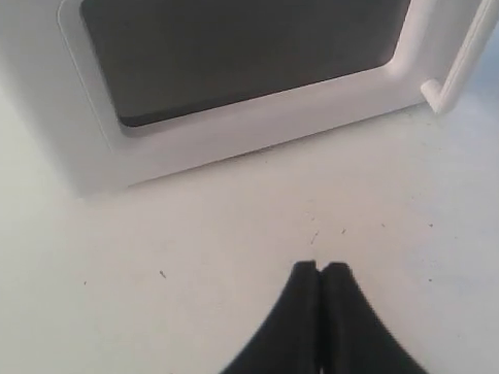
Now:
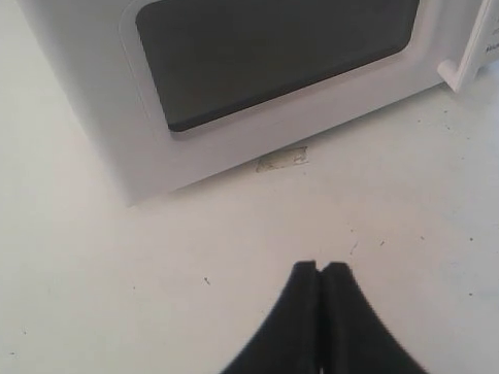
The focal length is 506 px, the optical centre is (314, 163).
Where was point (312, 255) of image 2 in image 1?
[274, 246]
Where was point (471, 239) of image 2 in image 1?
[431, 226]
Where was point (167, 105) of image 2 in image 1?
[118, 98]
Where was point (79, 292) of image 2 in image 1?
[31, 292]
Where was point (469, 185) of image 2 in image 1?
[429, 173]
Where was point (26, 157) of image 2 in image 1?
out of view
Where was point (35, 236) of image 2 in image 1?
out of view
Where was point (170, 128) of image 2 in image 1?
[122, 122]
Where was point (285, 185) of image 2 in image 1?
[245, 177]
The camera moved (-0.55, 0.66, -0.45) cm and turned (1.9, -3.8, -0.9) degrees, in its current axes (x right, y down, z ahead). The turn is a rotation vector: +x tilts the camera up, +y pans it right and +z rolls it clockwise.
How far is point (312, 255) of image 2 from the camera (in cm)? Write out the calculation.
Match in image 1: (274, 246)
Lens distortion: small
Corrected for the turn = (274, 246) rotated by (-1.9, 3.8, 0.9) degrees = (306, 263)
Disparity in y = 263 - 255 = 8 px, too small to triangulate
Depth ≈ 42.2 cm
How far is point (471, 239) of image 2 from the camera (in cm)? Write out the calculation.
Match in image 1: (431, 226)
Lens distortion: small
Corrected for the turn = (431, 226) rotated by (-1.9, 3.8, 0.9) degrees = (466, 247)
Disparity in y = 247 - 239 = 8 px, too small to triangulate
Depth ≈ 43.8 cm
